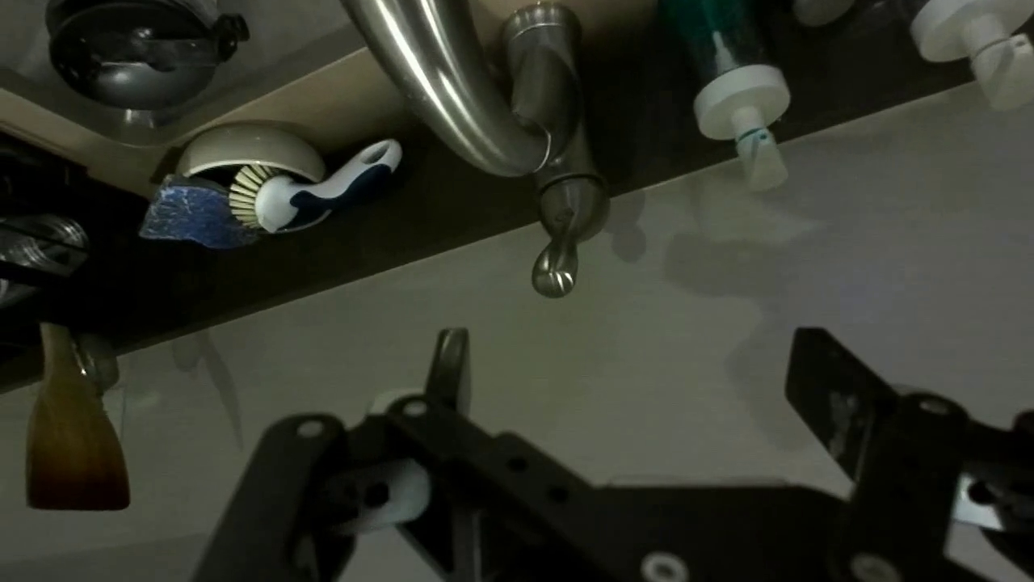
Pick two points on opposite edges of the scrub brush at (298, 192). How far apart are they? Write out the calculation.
Physical span ≈ 14.0 cm
Edge pixels: (229, 205), (387, 176)
Span in the image = √((387 - 229)² + (205 - 176)²) = 161 px
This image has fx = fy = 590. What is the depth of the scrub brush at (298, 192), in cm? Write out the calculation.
Distance from the camera = focal length × physical span / span in the image = 590 × 14.0 / 161 = 51.3 cm
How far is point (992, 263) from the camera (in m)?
0.39
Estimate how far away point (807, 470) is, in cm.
40.2
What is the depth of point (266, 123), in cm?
50.6
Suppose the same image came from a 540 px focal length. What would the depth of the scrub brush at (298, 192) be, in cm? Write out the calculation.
Distance from the camera = focal length × physical span / span in the image = 540 × 14.0 / 161 = 47.0 cm
